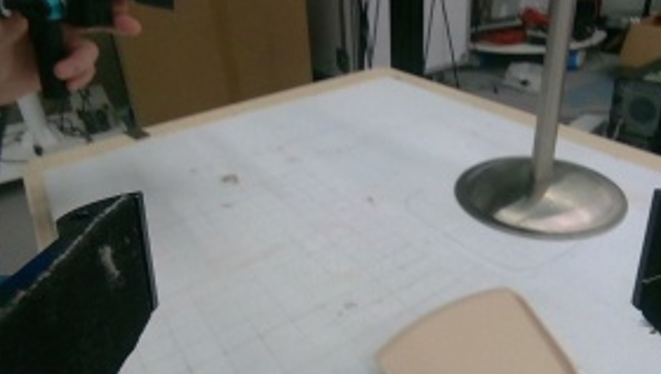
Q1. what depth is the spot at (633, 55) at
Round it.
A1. Estimated at 97 in.

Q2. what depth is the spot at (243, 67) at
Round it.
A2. Estimated at 81 in.

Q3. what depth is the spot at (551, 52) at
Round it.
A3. Estimated at 16 in.

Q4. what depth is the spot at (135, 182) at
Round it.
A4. Estimated at 22 in.

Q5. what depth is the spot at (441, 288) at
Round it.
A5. Estimated at 14 in.

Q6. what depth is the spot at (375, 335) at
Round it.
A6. Estimated at 13 in.

